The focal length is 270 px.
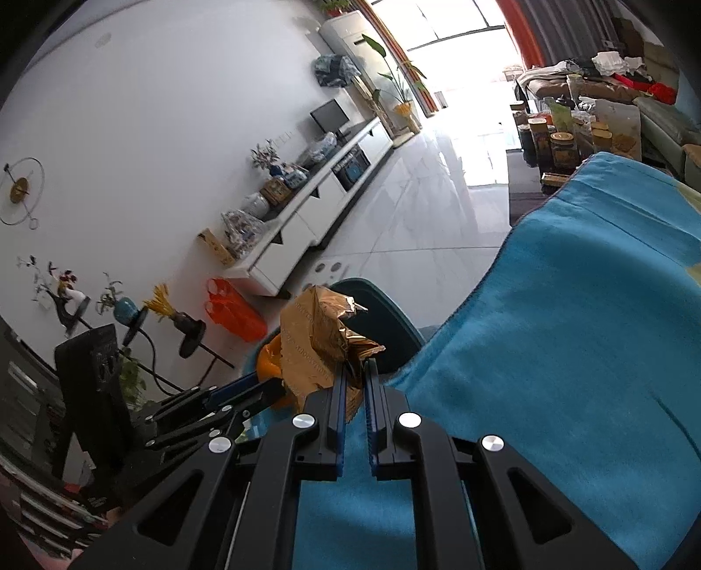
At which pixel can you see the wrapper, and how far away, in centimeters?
(320, 338), 11.9 centimeters

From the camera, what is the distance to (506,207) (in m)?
1.238

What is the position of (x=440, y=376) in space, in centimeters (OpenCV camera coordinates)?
(4.5, 3.8, 13.0)

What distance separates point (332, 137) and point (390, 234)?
123.3 cm

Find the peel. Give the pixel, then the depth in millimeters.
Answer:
(267, 364), 179 millimeters

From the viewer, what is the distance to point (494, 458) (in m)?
0.057

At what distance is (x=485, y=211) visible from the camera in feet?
4.283

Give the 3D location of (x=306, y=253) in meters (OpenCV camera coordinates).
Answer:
(-0.346, -0.372, 1.971)

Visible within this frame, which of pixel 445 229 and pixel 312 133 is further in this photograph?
pixel 312 133

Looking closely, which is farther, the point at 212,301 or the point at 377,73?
the point at 377,73

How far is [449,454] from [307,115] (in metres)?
2.773

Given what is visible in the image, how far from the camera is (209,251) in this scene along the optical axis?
161.9 cm

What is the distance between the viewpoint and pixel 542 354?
10.5 cm

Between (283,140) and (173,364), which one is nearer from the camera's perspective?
(173,364)

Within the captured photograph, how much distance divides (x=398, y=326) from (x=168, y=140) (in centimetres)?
201.4

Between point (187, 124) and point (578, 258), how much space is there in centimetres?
218.9

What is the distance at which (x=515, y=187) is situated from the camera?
0.674 m

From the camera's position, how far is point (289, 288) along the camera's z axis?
5.928 feet

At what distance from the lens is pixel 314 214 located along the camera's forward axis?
5.828ft

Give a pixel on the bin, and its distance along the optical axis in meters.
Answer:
(386, 316), 0.256 meters
